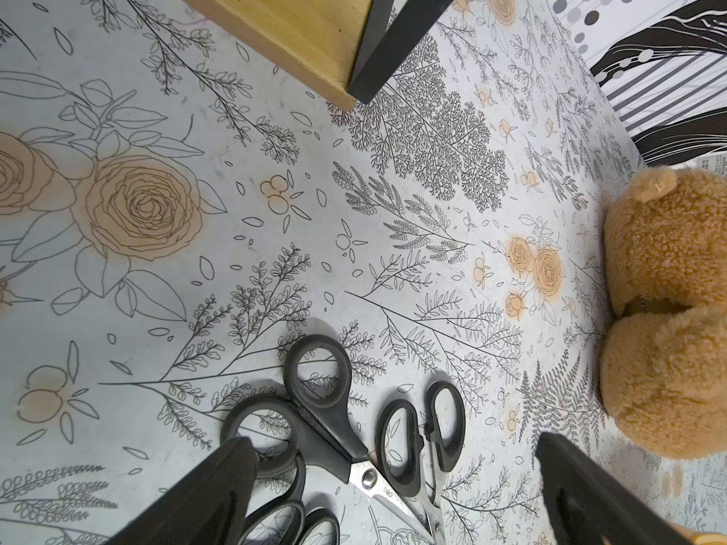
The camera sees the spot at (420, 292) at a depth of 191 mm.
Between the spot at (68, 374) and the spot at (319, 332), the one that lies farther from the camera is the spot at (319, 332).
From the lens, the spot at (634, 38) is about 306 mm away.
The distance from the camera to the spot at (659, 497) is 339 mm.
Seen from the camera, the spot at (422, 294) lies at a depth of 192 mm.
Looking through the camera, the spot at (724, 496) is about 463 mm away.
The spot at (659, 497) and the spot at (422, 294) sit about 428 mm from each other.
